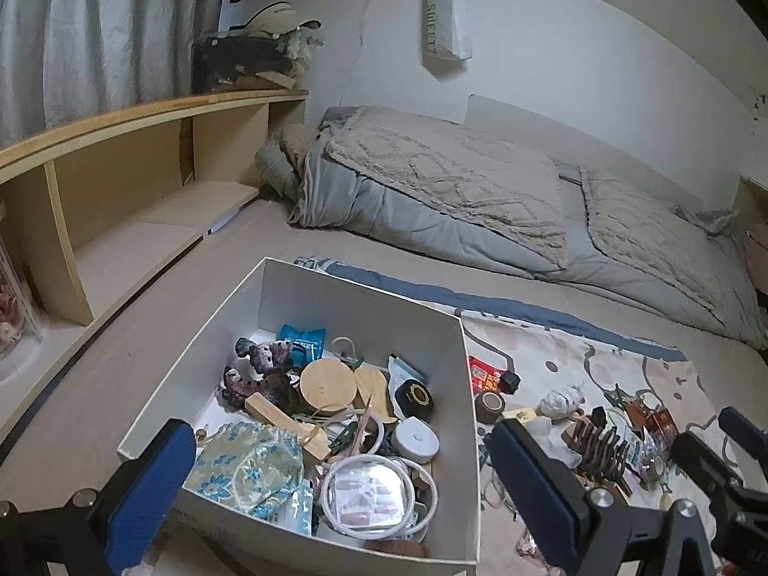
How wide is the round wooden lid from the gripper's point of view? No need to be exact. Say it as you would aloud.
seven centimetres
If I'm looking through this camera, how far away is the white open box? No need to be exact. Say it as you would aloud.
nineteen centimetres
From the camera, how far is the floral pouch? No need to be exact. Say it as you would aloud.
twenty-four centimetres
